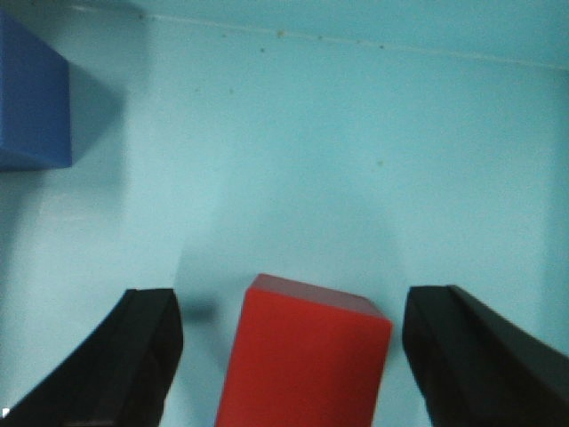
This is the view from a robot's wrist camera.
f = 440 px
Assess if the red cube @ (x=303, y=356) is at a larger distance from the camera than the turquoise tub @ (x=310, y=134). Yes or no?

No.

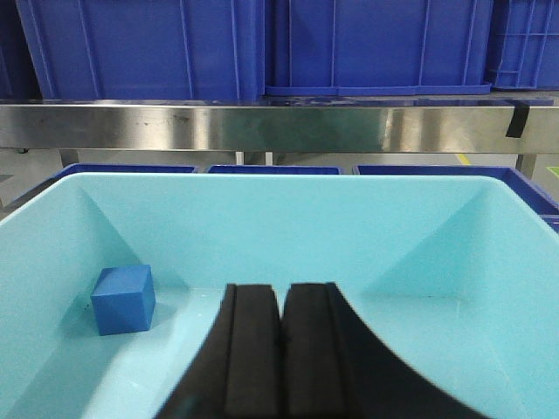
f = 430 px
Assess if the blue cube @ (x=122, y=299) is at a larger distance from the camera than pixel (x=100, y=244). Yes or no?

No.

